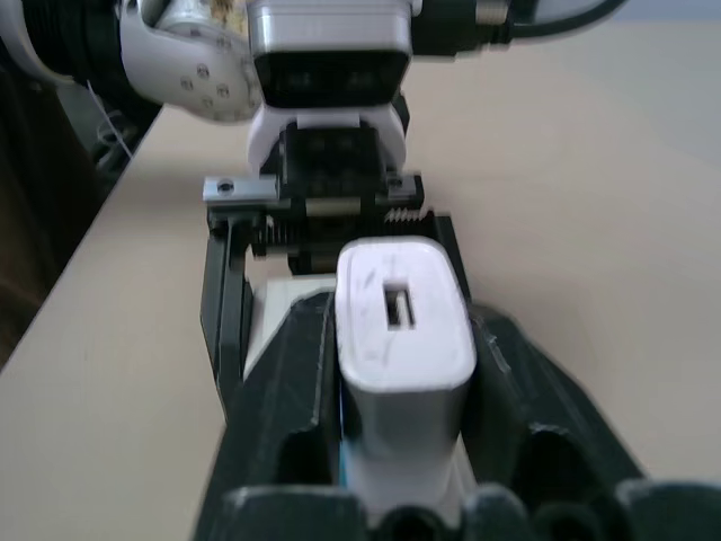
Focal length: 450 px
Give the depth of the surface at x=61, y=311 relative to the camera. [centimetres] 20.1 centimetres.
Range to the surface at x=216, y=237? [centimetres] 15.8 centimetres.
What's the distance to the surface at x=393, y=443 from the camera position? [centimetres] 7.8 centimetres.
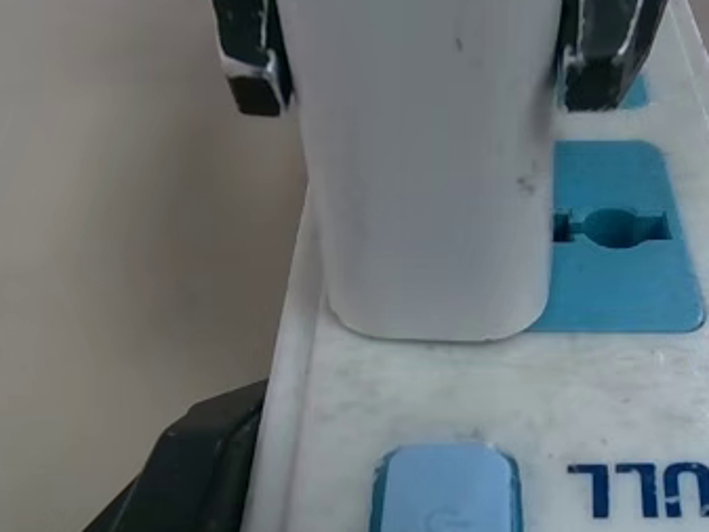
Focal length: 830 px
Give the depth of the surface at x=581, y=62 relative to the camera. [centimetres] 6.5 centimetres.
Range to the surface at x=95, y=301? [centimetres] 14.5 centimetres.
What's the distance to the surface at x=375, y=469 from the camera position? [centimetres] 7.6 centimetres.
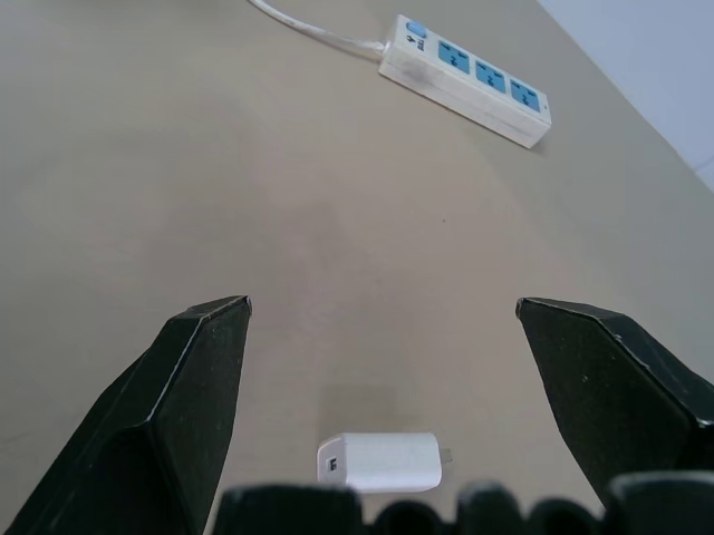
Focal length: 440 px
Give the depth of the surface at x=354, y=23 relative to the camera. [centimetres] 41.8 centimetres.
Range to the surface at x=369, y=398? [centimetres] 23.8 centimetres.
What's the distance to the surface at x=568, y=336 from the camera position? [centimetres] 8.2 centimetres.
